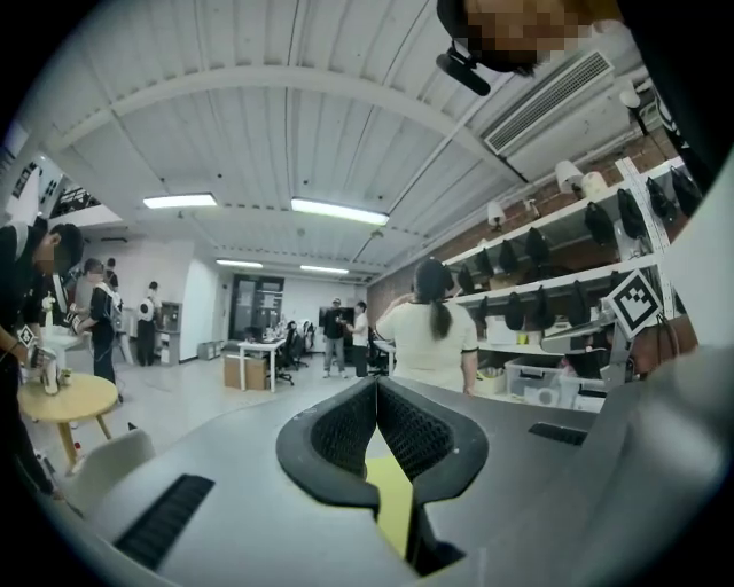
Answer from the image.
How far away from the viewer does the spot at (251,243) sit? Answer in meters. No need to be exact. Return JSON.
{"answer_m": 3.50}
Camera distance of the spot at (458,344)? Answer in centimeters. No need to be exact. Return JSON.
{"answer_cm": 78}
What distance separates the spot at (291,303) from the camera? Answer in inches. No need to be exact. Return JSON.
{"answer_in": 195}
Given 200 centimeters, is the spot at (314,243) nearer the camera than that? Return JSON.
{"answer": false}
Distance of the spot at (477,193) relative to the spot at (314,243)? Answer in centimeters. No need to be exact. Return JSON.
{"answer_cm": 319}
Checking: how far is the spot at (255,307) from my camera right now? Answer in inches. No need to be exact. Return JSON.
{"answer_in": 187}
